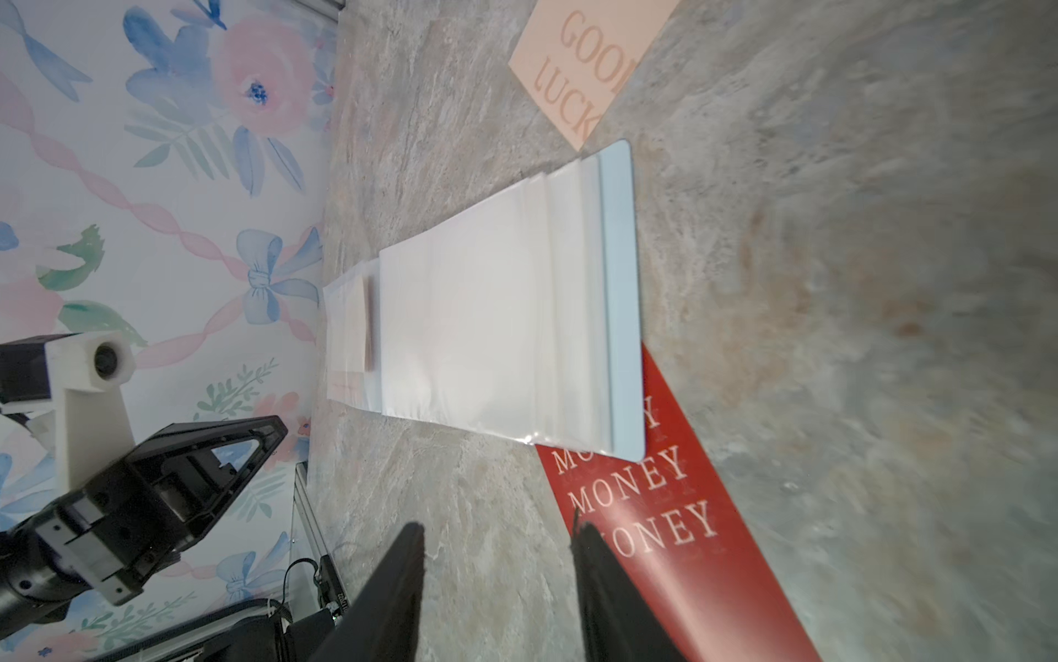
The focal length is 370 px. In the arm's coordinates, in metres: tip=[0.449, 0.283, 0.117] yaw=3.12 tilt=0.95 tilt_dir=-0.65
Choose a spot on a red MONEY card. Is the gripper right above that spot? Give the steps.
Red MONEY card: at (657, 515)
Spot straight below the gripper: (682, 462)
Error right in the image: about -0.011 m
Error up in the image: about -0.025 m
Image right, in the arm's axes = (cos(yaw), sin(yaw)) = (cos(3.12), sin(3.12)) = (-1.000, 0.022)
Image up, in the arm's axes = (-sin(yaw), cos(yaw)) = (-0.022, -1.000)
Move = error right * image right + error up * image up = -0.011 * (-1.000, 0.022) + (-0.025) * (-0.022, -1.000) = (0.012, 0.025) m
Goal = tip + move = (0.449, 0.283) + (0.012, 0.025) = (0.461, 0.308) m
Distance to move = sqrt(0.012^2 + 0.025^2) = 0.028 m
Lined up (within 0.02 m)? 0.028 >= 0.02, so no
